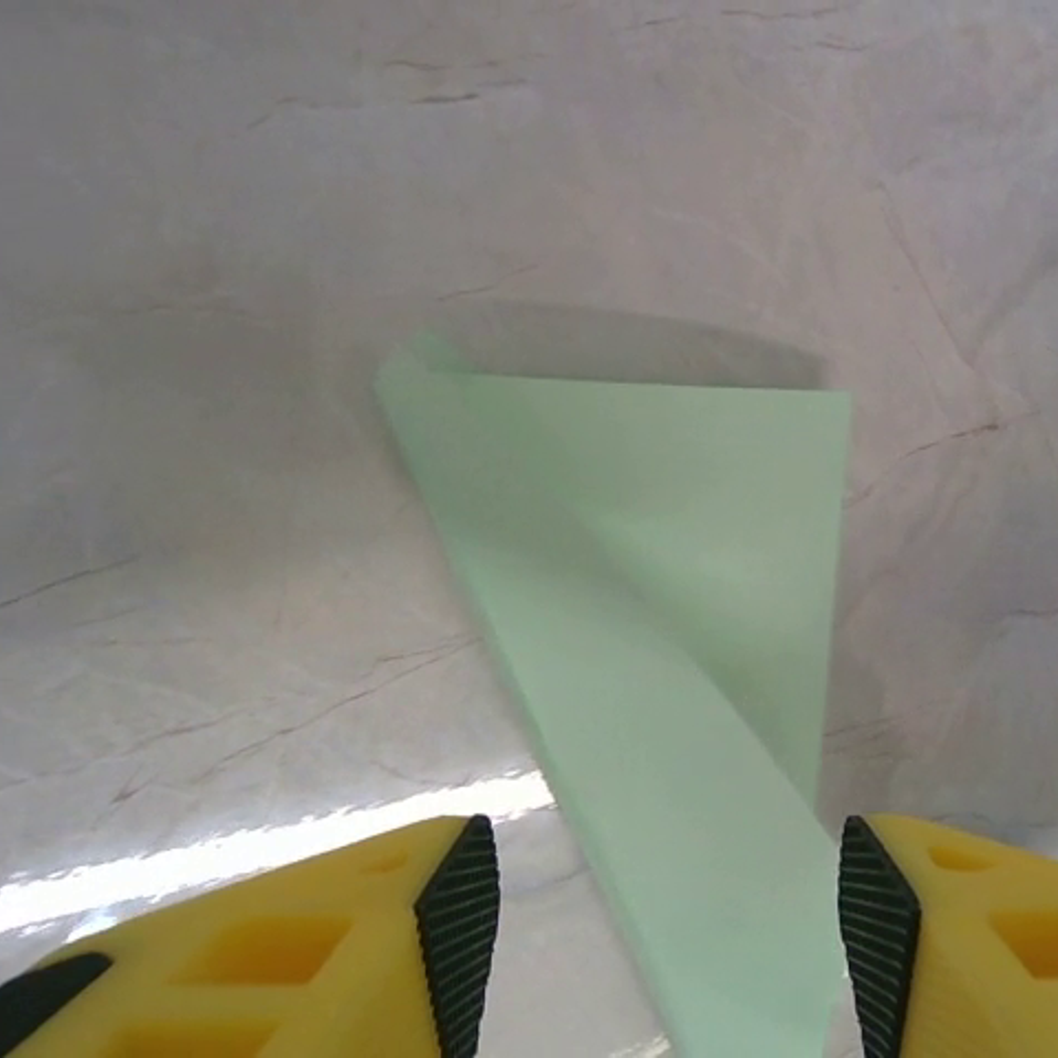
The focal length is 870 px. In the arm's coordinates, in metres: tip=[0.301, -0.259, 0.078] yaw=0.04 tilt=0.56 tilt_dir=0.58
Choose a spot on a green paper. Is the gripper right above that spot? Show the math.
Green paper: pixel (640, 534)
Spot straight below the gripper: (490, 686)
Gap right in the image ≈ 0.027 m
Gap up in the image ≈ 0.023 m
Image right, in the arm's axes = (cos(yaw), sin(yaw)) = (cos(0.04), sin(0.04)) = (0.999, 0.040)
Image up, in the arm's axes = (-sin(yaw), cos(yaw)) = (-0.040, 0.999)
Move = gap right × image right + gap up × image up = 0.027 × (0.999, 0.040) + 0.023 × (-0.040, 0.999) = (0.026, 0.024) m
Goal = tip + move = (0.301, -0.259) + (0.026, 0.024) = (0.327, -0.235) m
Length of the move = √(0.026² + 0.024²) = 0.035 m
Lined up (within 0.02 m)? 0.035 ≥ 0.02, so no
